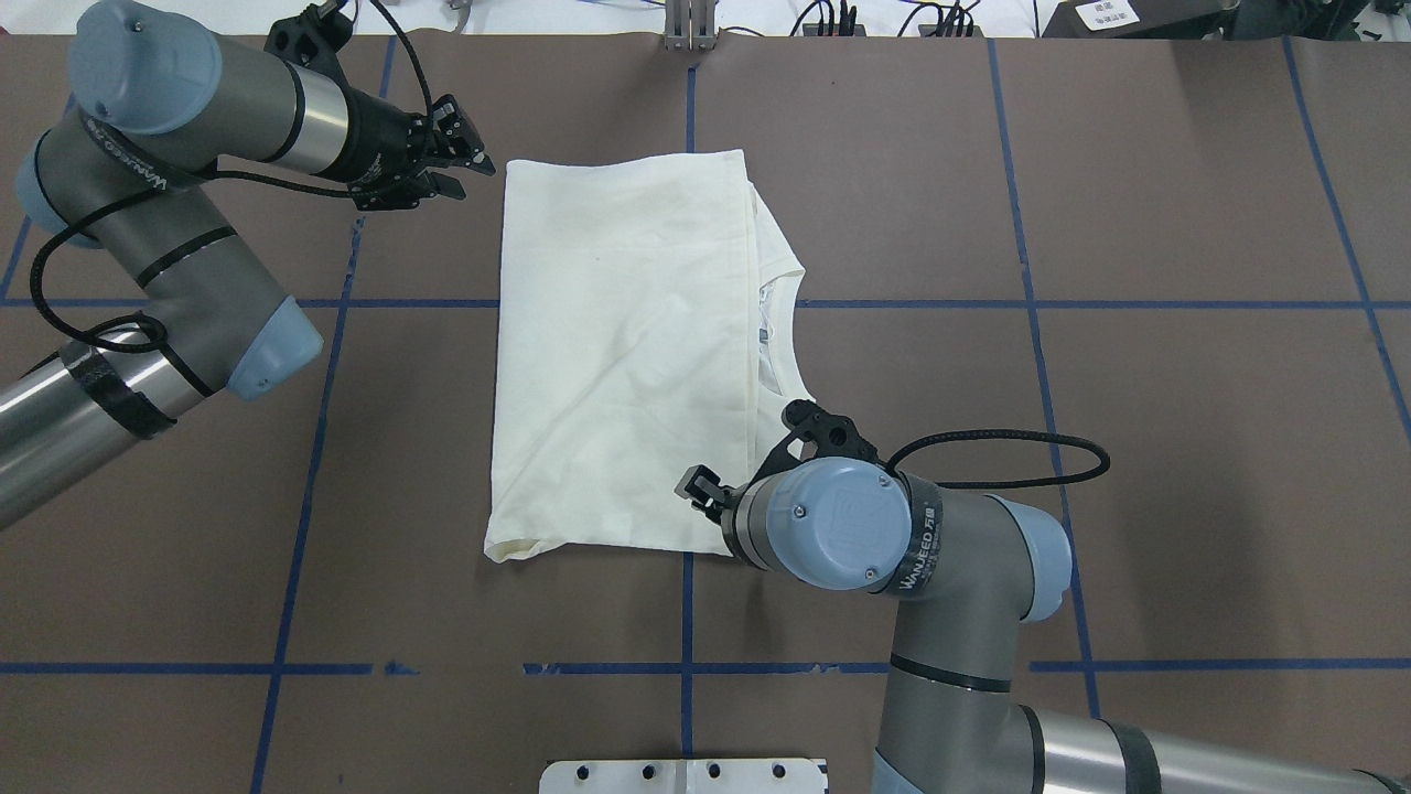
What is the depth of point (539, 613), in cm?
77.8
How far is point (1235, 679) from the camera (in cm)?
76.0
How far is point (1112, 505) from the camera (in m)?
0.820
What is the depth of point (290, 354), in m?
0.564
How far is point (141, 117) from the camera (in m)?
0.464
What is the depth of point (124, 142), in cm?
49.0
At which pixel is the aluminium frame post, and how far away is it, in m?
(688, 24), 0.991 m
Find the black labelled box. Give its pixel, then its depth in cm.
(1076, 19), 111.8 cm
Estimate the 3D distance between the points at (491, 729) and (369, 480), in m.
0.289
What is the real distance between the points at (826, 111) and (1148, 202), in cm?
41.6
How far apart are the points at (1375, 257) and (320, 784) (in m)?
1.299
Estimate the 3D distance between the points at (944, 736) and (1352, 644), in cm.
59.9
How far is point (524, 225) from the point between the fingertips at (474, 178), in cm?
15.3
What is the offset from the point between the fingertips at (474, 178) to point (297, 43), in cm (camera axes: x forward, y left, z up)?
-15.7, 9.2, 6.1
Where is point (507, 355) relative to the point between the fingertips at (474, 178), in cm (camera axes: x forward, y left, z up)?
9.5, -0.8, -17.0
